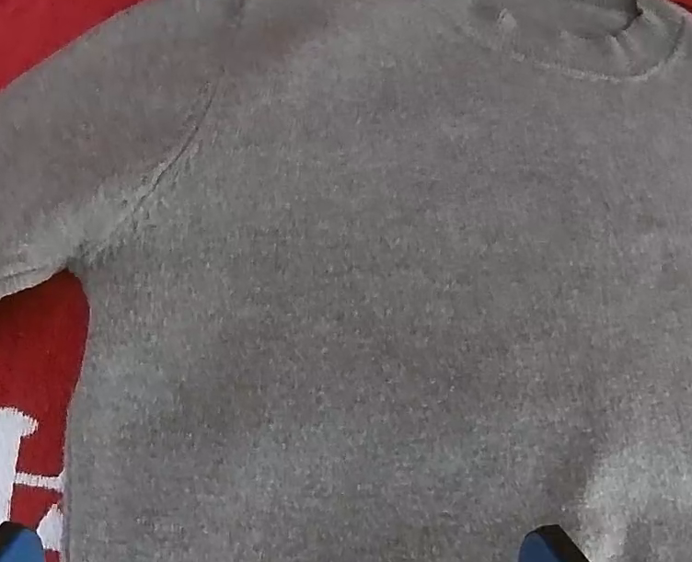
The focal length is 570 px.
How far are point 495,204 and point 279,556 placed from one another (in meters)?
0.16

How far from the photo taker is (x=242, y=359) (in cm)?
20.3

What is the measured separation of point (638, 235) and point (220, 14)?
0.726 feet

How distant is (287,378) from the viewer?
20.2 cm

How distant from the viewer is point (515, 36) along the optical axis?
0.27 metres

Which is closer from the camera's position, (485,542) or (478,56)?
(485,542)

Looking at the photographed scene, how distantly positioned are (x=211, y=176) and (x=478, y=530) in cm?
17.0

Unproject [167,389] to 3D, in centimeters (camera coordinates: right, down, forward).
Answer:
(-6.4, 3.9, 19.6)

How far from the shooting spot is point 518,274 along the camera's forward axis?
0.740 ft

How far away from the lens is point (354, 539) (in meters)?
0.19

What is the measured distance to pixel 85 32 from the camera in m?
0.25

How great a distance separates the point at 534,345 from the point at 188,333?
13.3cm

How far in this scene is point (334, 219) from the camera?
225 millimetres

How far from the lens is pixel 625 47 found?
279 millimetres

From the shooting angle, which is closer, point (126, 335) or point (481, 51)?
point (126, 335)

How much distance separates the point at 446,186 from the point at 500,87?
0.219 ft

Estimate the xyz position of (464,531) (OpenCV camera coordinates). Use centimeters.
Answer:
(4.5, 8.9, 18.9)

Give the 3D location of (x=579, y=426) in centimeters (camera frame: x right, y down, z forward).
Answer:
(9.3, 5.4, 20.6)

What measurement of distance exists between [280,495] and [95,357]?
0.09 metres

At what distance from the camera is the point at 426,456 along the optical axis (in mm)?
197

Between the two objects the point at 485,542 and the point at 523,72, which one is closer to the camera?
the point at 485,542
